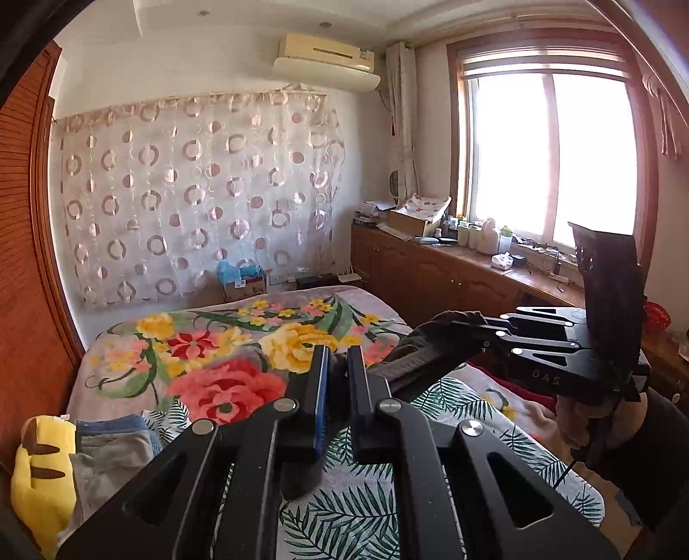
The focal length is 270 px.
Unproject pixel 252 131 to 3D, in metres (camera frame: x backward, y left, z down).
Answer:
(-1.536, 0.593, -1.103)

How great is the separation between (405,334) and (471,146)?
4.867 feet

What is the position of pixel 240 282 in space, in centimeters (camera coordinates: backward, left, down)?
(-173.4, 66.0, -6.0)

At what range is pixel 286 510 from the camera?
0.808 ft

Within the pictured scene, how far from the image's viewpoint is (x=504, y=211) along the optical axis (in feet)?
5.021

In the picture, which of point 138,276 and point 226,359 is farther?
point 138,276

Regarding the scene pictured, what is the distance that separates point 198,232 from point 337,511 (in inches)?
71.08

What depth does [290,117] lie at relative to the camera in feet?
5.294

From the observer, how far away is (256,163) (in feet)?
5.391

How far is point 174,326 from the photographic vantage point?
1019 millimetres

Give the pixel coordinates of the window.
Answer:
(547, 159)

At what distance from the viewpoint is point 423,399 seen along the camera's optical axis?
0.434 m

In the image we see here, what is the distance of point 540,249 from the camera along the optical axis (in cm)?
124.1

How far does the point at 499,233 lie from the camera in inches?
54.63

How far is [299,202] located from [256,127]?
2.150 ft

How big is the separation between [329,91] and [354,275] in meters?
1.544

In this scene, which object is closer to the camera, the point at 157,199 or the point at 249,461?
the point at 249,461

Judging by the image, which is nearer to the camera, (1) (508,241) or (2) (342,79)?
(1) (508,241)

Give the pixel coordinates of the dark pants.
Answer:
(413, 362)
